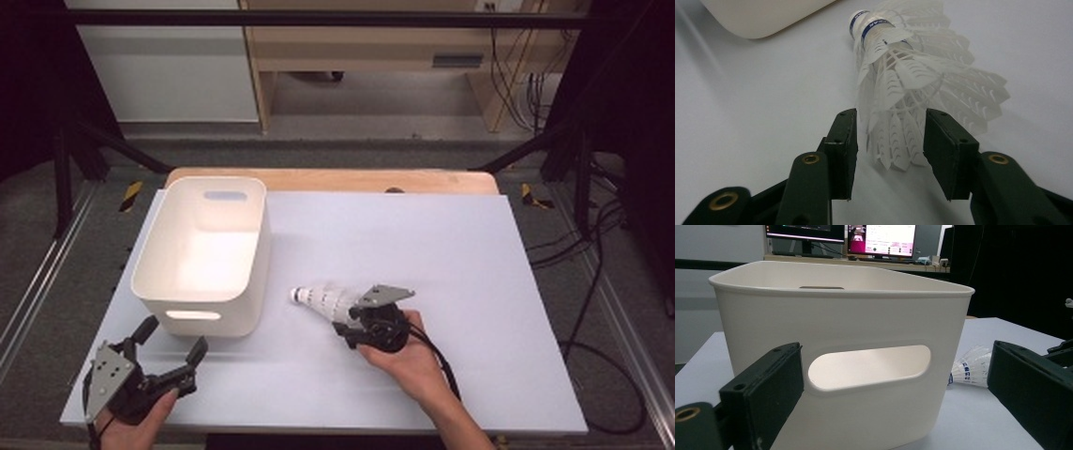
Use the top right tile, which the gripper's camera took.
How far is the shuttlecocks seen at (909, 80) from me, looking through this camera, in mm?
85mm or so.
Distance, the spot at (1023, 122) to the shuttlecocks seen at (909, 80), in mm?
Straight line: 83mm.
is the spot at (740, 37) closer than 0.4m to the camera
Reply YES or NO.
YES
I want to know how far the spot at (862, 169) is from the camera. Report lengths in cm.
It's about 11.3cm away.
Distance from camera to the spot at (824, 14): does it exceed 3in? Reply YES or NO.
YES
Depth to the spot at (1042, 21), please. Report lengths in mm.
Depth: 166mm.
